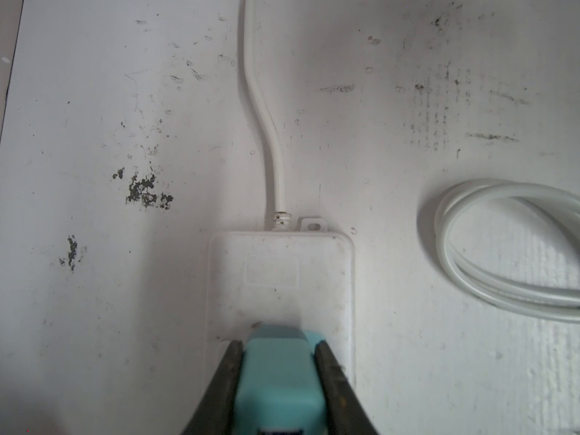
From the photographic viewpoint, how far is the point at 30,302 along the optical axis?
0.216 meters

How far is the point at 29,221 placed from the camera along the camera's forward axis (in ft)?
0.746

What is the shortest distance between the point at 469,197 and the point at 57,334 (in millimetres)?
316

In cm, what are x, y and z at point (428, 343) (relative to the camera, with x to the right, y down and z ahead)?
(7.0, 6.0, 13.0)

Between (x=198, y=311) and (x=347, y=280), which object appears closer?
(x=347, y=280)

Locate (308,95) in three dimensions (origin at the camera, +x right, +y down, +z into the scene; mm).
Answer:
(12, -75, 159)

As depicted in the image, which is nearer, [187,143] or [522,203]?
[522,203]

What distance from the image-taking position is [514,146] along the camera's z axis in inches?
5.01

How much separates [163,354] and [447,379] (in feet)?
0.576

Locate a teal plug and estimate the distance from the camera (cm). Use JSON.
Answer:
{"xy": [280, 380], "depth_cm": 7.2}

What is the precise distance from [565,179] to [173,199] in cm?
22.6

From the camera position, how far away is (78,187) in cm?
21.2

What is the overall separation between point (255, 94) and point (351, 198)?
9.5 centimetres

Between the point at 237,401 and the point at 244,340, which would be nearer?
the point at 237,401

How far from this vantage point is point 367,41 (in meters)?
0.152

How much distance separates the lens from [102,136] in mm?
209

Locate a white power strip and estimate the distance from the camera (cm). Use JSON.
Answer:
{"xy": [280, 271], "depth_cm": 12.3}

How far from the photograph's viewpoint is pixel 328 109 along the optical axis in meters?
0.155

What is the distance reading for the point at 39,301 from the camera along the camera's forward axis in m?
0.213
